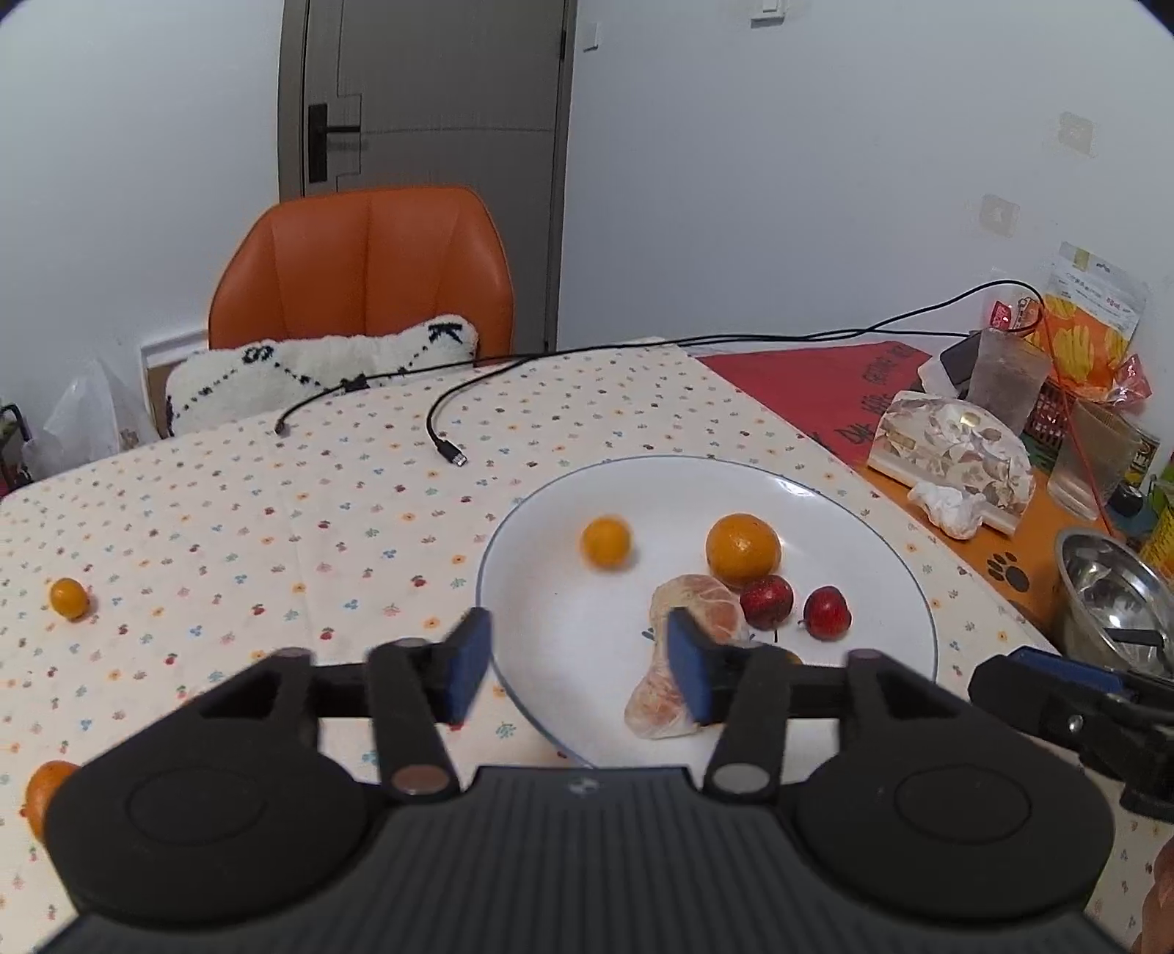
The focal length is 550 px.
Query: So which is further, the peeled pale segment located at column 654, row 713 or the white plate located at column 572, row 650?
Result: white plate
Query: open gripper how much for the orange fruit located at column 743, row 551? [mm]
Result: 36
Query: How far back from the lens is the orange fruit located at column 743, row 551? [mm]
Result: 252
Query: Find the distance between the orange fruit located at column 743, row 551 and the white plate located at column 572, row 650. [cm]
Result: 9.3
